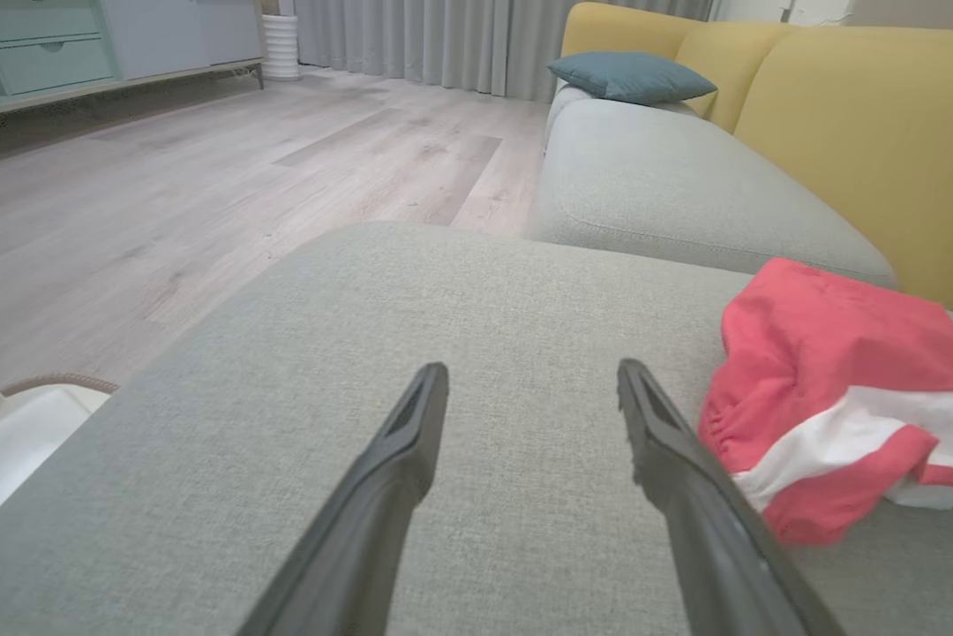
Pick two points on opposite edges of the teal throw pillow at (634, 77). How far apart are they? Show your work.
True size: about 65.2 cm
Edges: (549, 64), (716, 90)
Apparent size = sqrt((716 - 549)^2 + (90 - 64)^2) = 169 px
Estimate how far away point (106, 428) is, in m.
0.22
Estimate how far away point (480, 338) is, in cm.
29.5
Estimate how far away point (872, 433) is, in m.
0.17
